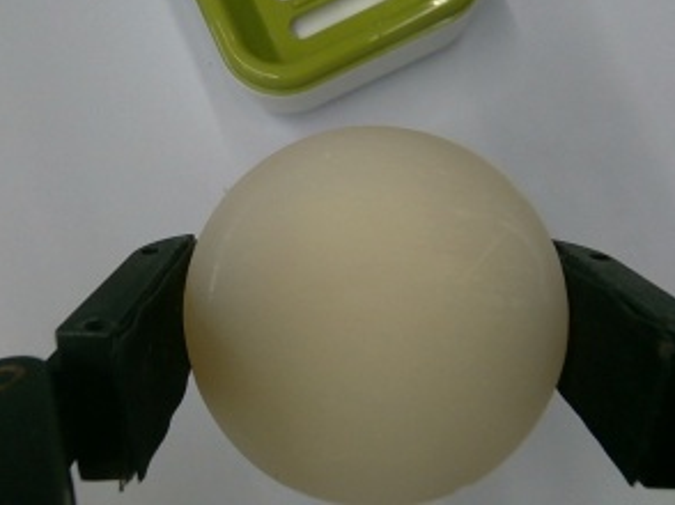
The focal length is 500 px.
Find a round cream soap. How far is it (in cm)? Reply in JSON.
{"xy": [375, 297], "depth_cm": 7.5}
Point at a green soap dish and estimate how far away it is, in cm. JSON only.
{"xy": [322, 19], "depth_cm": 18.9}
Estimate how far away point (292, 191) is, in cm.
7.8
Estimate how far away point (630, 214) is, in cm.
18.3
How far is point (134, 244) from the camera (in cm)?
19.7
